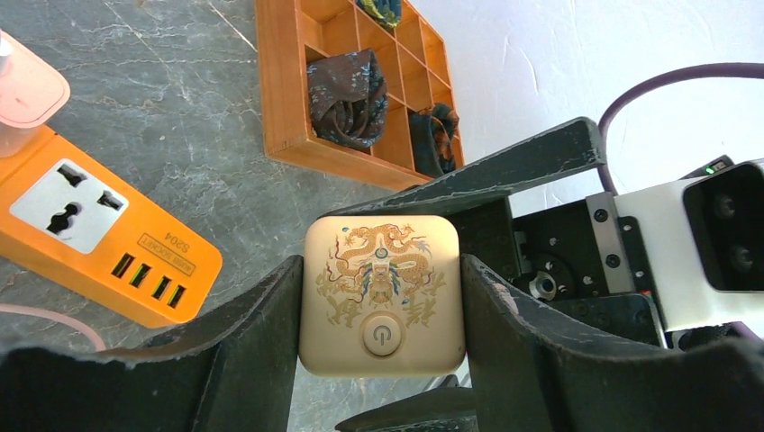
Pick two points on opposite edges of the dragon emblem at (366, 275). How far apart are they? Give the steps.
True size ≈ 4.4 cm
Edge pixels: (318, 275), (443, 275)
Size in pixels = 443 − 318 = 125 px
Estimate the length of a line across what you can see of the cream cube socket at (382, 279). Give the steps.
True size ≈ 5.5 cm
Edge pixels: (382, 216), (382, 375)
Size in pixels = 375 − 216 = 159 px
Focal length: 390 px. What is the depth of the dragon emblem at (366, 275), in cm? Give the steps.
Depth = focal length × true size / size in pixels = 390 × 4.4 / 125 = 13.7 cm
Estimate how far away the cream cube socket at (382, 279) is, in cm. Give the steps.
Depth = focal length × true size / size in pixels = 390 × 5.5 / 159 = 13.5 cm
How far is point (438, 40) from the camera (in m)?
0.61
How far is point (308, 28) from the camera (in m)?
0.40
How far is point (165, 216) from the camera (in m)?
0.21
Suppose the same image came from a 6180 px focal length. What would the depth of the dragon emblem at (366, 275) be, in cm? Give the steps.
Depth = focal length × true size / size in pixels = 6180 × 4.4 / 125 = 217.5 cm
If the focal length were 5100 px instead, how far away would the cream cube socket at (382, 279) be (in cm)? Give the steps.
Depth = focal length × true size / size in pixels = 5100 × 5.5 / 159 = 176.4 cm
